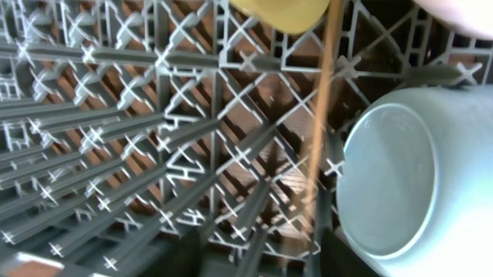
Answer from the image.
Along the approach vector, what's the offset from the TCP to the chopstick at [321, 122]? In inches, please. 5.2 inches
Operator question: is the chopstick at [321, 122] to the gripper's left in this view? nope
